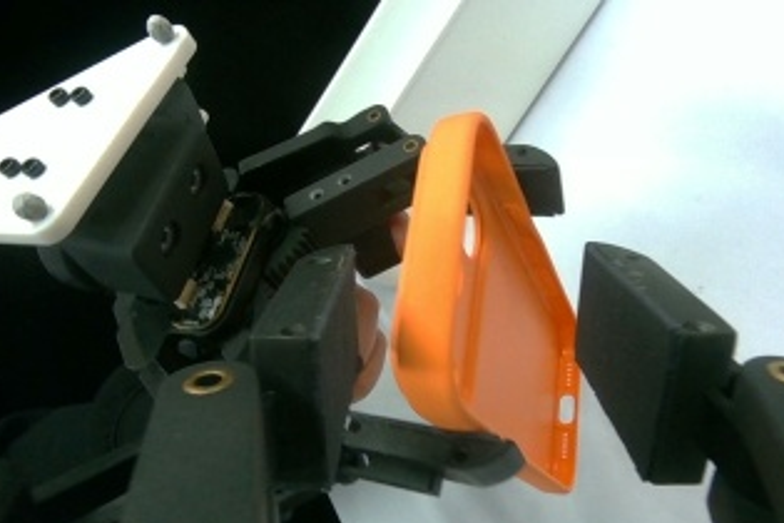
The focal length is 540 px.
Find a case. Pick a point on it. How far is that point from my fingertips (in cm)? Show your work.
Where the fingertips would meet: at (472, 330), depth ≈ 11.2 cm
Case: at (489, 310), depth ≈ 16.1 cm
Ahead = object depth − fingertip depth = 16.1 − 11.2 = 4.9 cm
Right of the fingertips ≈ 0.9 cm
Down from the fingertips ≈ -0.3 cm
Straight-line distance = √(ahead² + right² + down²) = √(4.9² + 0.9² + (-0.3)²) = 5.0 cm
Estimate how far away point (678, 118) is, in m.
0.295
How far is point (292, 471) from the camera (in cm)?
8.2
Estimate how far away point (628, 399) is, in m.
0.089
